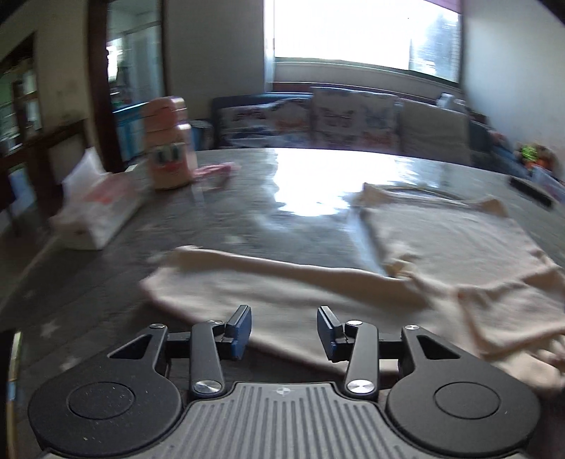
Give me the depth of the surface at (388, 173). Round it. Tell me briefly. Looking through the camera, the surface at (388, 173) is about 46 cm away.
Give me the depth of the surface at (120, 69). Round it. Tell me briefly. Looking through the camera, the surface at (120, 69) is about 255 cm away.
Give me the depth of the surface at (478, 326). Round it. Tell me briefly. Looking through the camera, the surface at (478, 326) is about 17 cm away.
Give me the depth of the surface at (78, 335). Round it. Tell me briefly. Looking through the camera, the surface at (78, 335) is about 17 cm away.
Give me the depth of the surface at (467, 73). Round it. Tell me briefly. Looking through the camera, the surface at (467, 73) is about 185 cm away.
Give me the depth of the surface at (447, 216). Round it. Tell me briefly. Looking through the camera, the surface at (447, 216) is about 33 cm away.
